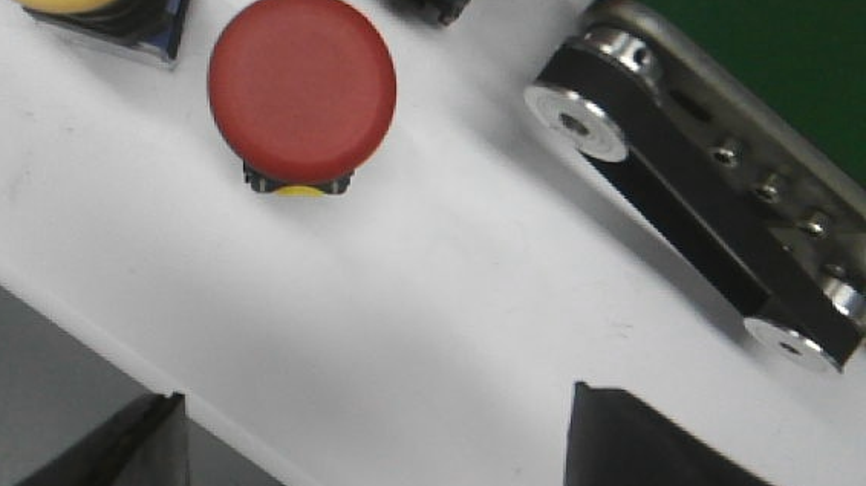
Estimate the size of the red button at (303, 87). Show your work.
True size ≈ 3.8 cm
Edge pixels: (234, 19), (370, 154)
Apparent size = √((370 − 234)² + (154 − 19)²) = 192 px
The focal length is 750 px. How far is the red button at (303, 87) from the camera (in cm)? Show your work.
Distance = focal length × true size / apparent size = 750 × 3.8 / 192 = 14.8 cm
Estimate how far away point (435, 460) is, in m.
0.24
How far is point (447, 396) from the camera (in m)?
0.23
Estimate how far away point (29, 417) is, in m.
0.99
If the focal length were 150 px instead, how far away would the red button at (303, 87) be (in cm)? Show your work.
Distance = focal length × true size / apparent size = 150 × 3.8 / 192 = 3.0 cm
